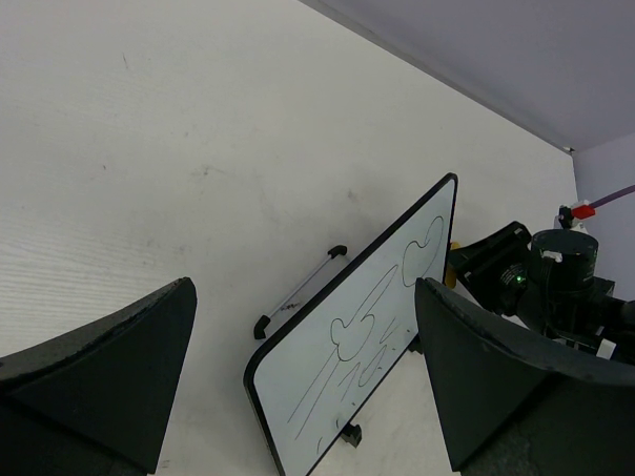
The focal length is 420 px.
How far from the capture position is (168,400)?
12.6 centimetres

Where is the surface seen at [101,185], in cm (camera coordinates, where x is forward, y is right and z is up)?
(37.5, -19.6, 4.8)

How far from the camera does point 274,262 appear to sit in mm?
454

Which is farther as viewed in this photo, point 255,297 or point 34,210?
point 255,297

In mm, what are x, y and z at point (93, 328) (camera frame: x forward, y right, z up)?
(99, -54, -22)

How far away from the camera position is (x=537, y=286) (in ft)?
1.383

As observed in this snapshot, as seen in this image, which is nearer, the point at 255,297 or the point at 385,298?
the point at 385,298

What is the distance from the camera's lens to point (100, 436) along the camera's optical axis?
88 millimetres

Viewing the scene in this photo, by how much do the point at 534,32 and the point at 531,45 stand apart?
0.031 meters

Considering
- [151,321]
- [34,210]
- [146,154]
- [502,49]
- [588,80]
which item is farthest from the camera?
[588,80]

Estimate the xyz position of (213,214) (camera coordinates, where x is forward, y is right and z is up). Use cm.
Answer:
(42.8, -10.7, 2.4)

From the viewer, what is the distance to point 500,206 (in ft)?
2.370

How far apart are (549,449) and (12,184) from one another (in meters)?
0.404

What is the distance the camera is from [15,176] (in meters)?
0.340

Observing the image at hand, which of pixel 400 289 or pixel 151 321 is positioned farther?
pixel 400 289

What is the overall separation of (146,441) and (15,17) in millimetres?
423

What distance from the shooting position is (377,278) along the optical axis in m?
0.362

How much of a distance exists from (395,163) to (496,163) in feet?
0.853

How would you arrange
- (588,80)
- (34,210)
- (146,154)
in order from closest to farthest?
(34,210)
(146,154)
(588,80)

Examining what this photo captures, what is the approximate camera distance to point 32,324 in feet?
1.061

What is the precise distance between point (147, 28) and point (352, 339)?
38.0cm

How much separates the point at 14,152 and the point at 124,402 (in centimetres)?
34.0

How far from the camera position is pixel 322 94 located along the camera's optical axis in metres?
0.548
